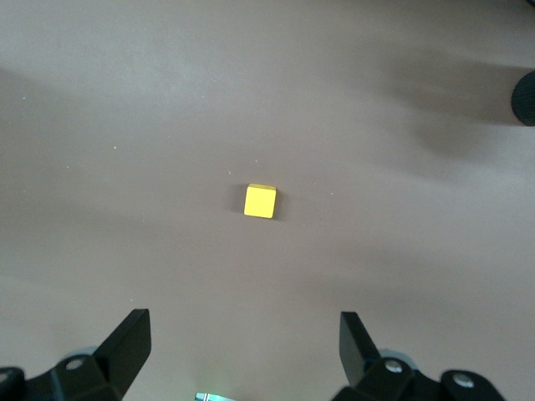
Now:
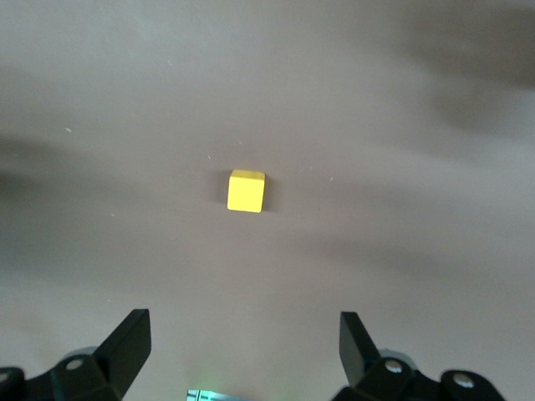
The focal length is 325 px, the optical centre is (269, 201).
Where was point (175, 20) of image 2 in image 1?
[209, 64]
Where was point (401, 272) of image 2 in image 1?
[393, 279]
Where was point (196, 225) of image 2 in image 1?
[214, 231]
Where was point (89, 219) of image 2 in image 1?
[123, 223]
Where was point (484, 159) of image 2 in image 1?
[459, 180]
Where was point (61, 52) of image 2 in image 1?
[118, 85]
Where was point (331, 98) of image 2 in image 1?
[331, 126]
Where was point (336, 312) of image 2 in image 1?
[337, 313]
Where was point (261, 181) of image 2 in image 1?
[273, 191]
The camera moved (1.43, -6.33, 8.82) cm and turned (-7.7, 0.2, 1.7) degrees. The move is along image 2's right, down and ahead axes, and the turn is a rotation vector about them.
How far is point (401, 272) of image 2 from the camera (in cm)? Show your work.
In image 1: (393, 279)
Lens distortion: small
Without the rotation = (393, 279) rotated by (7.7, -0.2, -1.7) degrees = (391, 230)
Parallax in y = 230 − 272 = -42 px
Pixels from centre = 230 − 201 = 29 px
Depth = (focal length × move down − pixels from centre × move ahead) / parallax = (325 × (-6.33) − 29 × 8.82) / (-42) = (-2057.25 − 255.78) / (-42) = -2313.03 / (-42) = 55.1 cm
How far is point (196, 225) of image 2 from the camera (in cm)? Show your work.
In image 1: (214, 231)
Lens distortion: small
Without the rotation = (214, 231) rotated by (7.7, -0.2, -1.7) degrees = (213, 189)
Parallax in y = 189 − 225 = -36 px
Pixels from centre = 189 − 201 = -12 px
Depth = (focal length × move down − pixels from centre × move ahead) / parallax = (325 × (-6.33) − (-12) × 8.82) / (-36) = (-2057.25 − (-105.84)) / (-36) = -1951.41 / (-36) = 54.2 cm
